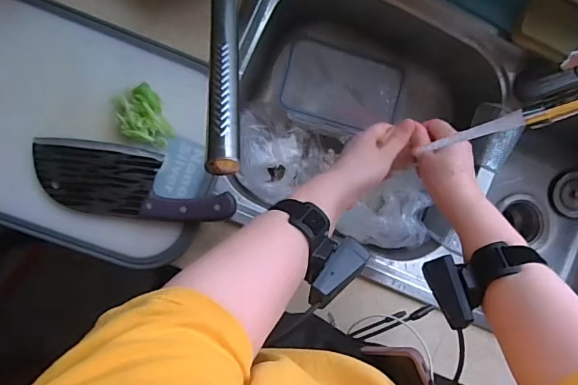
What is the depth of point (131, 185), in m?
0.537
